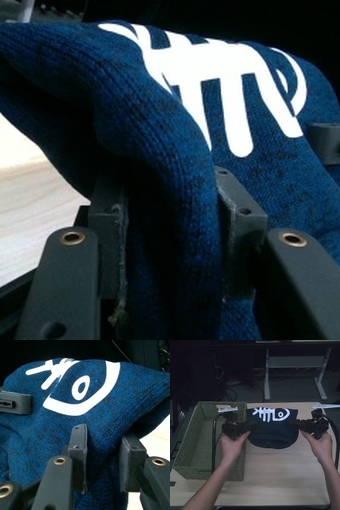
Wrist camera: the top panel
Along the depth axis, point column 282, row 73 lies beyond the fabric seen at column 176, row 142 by 10 cm.
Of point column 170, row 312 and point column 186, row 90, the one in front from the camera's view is point column 170, row 312.
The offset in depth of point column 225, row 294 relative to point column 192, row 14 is -135 cm.
